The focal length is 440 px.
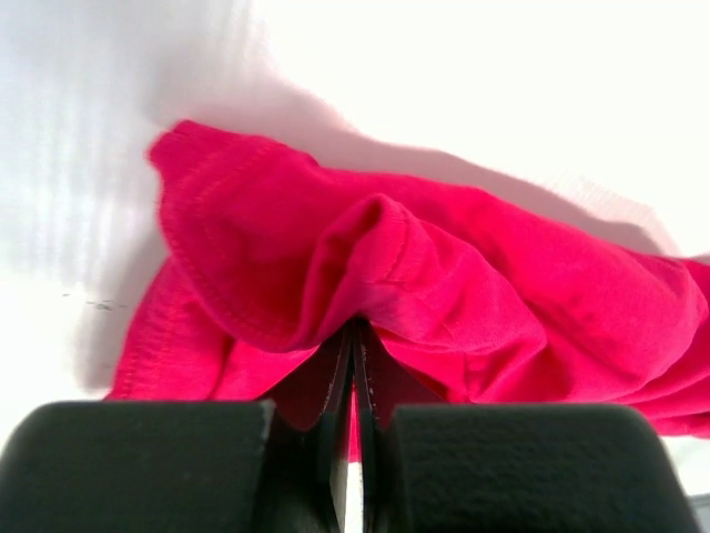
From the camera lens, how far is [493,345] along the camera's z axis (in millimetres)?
150

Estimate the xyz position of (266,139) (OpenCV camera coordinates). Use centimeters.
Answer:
(-2.5, -3.8, 12.2)

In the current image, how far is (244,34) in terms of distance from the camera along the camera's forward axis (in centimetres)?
11.0

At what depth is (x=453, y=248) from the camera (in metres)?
0.13

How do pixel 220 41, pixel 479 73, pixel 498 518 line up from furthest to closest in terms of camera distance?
pixel 479 73 → pixel 220 41 → pixel 498 518

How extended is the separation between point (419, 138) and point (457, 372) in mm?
88

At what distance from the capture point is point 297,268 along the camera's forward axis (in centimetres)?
12.6

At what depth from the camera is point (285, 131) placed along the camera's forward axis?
12.9 cm

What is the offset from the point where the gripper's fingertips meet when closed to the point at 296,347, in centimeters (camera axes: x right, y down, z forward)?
(-1.4, 0.3, -3.3)

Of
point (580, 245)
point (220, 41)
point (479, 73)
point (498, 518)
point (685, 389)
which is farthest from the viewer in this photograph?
point (685, 389)

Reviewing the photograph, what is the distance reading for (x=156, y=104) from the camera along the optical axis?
11.6 centimetres

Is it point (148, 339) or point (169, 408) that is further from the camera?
point (148, 339)

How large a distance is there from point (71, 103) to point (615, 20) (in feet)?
0.51

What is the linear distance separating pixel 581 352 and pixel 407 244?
0.10 metres

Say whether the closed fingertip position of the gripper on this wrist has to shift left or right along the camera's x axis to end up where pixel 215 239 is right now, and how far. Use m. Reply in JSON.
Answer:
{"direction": "left", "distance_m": 0.037}

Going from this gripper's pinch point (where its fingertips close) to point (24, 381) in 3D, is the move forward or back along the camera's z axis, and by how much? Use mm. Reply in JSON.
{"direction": "forward", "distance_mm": 22}

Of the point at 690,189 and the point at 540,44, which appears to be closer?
the point at 540,44

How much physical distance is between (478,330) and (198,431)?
0.12 meters

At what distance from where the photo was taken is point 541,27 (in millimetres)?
126

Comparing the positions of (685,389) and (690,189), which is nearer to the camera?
(690,189)

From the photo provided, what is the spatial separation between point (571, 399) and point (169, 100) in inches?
6.86

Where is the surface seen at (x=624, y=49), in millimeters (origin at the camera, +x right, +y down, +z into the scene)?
(85, -71, 136)

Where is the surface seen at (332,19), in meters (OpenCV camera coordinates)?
(-0.006, -0.066, 0.112)

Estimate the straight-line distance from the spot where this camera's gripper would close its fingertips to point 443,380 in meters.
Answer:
0.05

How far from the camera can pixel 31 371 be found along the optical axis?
168 millimetres

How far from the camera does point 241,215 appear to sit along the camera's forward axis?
0.394ft

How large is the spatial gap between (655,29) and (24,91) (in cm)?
18.0
